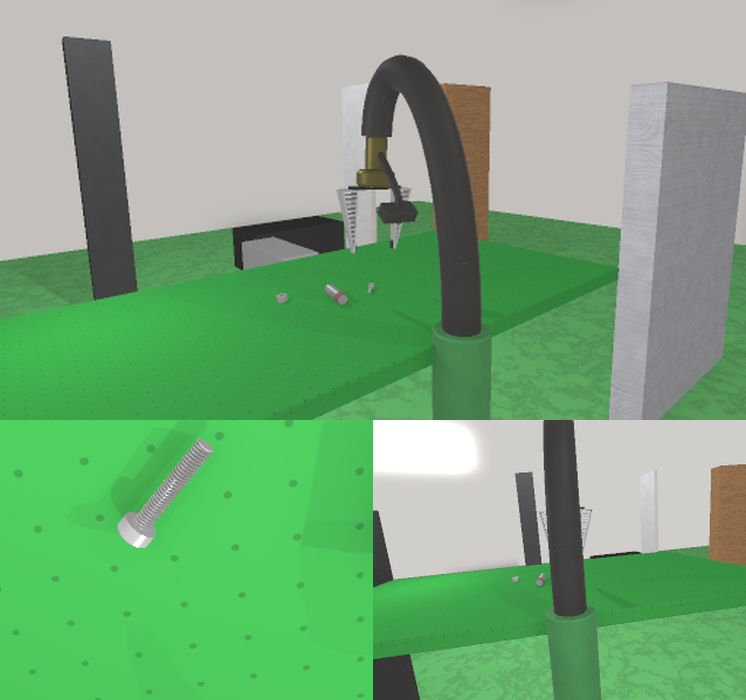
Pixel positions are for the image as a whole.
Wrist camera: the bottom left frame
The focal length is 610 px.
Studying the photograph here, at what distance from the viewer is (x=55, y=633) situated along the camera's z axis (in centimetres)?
21.8

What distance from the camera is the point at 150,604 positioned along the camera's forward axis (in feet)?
0.701

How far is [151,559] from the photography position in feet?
0.664

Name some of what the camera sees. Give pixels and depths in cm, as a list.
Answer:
- bolt (143,520): 18.3 cm

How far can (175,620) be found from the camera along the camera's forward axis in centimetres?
21.9

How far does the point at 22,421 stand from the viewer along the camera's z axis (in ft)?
0.559

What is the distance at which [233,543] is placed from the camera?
7.92 inches

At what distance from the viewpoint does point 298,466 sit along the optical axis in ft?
0.611
